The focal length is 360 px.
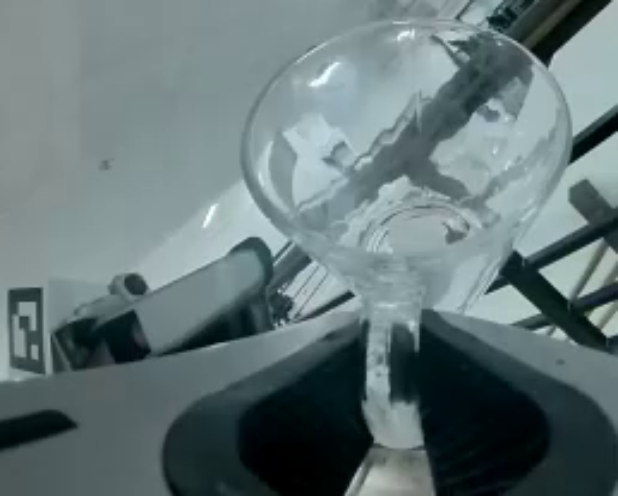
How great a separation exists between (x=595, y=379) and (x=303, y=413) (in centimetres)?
6.5

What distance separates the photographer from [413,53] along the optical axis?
10.6 centimetres

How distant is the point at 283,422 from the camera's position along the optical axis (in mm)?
82

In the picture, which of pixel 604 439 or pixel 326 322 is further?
pixel 326 322

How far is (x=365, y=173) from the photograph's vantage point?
0.424 feet

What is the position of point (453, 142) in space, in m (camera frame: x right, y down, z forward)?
(0.051, -0.036, 0.117)

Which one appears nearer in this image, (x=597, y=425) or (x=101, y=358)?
(x=597, y=425)

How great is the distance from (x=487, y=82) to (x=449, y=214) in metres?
0.050

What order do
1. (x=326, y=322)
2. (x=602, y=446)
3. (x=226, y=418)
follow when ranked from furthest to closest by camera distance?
(x=326, y=322)
(x=226, y=418)
(x=602, y=446)

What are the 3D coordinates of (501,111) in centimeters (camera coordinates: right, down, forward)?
(6.3, -4.4, 10.2)

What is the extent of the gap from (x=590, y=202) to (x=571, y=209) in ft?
0.484

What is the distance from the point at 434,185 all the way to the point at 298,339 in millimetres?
72

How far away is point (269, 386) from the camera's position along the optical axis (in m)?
0.081

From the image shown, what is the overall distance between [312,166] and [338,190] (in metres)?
0.013

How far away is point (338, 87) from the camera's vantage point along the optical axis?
11.6 cm

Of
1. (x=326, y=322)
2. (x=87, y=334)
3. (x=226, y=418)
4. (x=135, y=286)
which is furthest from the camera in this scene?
(x=135, y=286)

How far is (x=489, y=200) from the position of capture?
0.117m

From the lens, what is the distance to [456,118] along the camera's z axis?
11.2 cm

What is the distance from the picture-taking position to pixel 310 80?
0.371 ft

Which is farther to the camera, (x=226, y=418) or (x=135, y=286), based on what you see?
(x=135, y=286)

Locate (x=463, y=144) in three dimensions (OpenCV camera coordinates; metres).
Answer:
(0.054, -0.035, 0.116)

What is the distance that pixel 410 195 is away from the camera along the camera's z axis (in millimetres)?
130

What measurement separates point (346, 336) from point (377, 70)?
0.281 feet
